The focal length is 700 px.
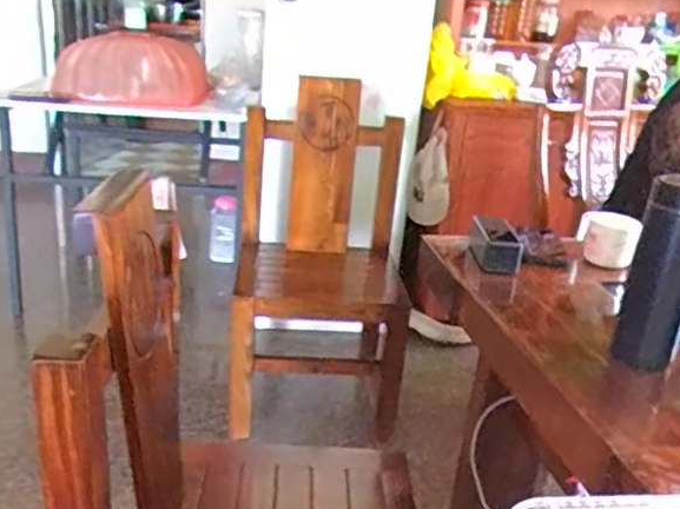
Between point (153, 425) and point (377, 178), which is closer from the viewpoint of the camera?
point (153, 425)

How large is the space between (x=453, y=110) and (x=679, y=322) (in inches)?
61.96

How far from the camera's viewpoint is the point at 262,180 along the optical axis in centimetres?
208.9

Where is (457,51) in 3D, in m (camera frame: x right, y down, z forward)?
(0.411, -0.711, 2.471)

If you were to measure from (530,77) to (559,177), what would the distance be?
71.9cm

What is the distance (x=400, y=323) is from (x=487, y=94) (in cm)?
92.8

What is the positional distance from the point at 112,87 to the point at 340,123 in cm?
75.5

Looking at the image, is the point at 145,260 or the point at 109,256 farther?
the point at 145,260

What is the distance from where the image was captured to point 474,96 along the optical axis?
90.19 inches

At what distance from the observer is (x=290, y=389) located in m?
2.150

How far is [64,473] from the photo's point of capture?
1.990 feet

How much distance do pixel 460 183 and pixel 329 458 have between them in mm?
1437

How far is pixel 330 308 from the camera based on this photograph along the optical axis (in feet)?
5.791

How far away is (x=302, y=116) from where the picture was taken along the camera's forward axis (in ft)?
6.330

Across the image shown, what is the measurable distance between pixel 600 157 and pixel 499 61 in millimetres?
671

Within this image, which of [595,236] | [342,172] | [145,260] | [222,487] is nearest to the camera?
[145,260]

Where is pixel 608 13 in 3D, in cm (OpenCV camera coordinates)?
(100.3, -90.0, 266.3)

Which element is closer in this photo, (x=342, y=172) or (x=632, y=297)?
(x=632, y=297)

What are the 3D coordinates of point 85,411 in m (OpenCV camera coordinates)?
(-0.225, 0.139, 0.605)

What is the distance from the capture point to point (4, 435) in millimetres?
1730

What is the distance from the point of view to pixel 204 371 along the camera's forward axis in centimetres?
221.5

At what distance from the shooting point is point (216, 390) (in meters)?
2.064

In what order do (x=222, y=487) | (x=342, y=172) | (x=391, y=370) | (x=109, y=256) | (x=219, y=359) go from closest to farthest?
(x=109, y=256), (x=222, y=487), (x=391, y=370), (x=342, y=172), (x=219, y=359)
